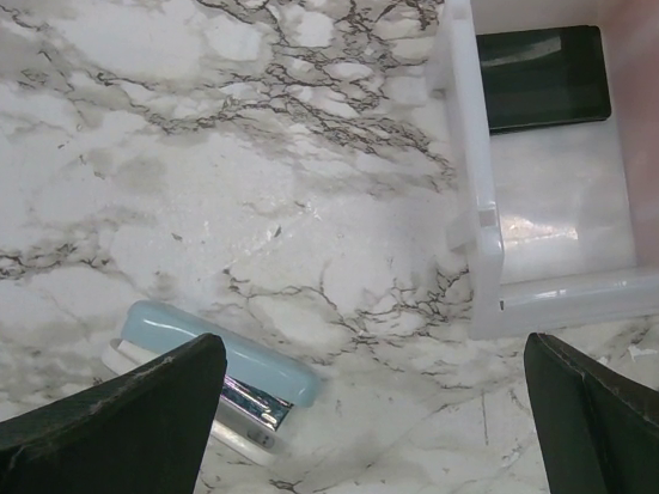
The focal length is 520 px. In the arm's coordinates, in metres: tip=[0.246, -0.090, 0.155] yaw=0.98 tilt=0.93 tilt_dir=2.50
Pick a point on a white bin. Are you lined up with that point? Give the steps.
White bin: pixel (596, 226)
Where the gripper would land if lowered straight down: (369, 328)
Error right in the picture ≈ 0.131 m
Error up in the picture ≈ 0.059 m
Picture right, in the arm's axes = (cos(yaw), sin(yaw)) = (cos(0.98), sin(0.98)) = (0.557, 0.830)
Picture up, in the arm's axes = (-sin(yaw), cos(yaw)) = (-0.830, 0.557)
Move = error right · picture right + error up · picture up = 0.131 · (0.557, 0.830) + 0.059 · (-0.830, 0.557) = (0.024, 0.142) m
Target = tip + move = (0.246, -0.090) + (0.024, 0.142) = (0.270, 0.052) m
Length of the move = √(0.024² + 0.142²) = 0.144 m
Lined up (within 0.02 m)? 0.144 ≥ 0.02, so no
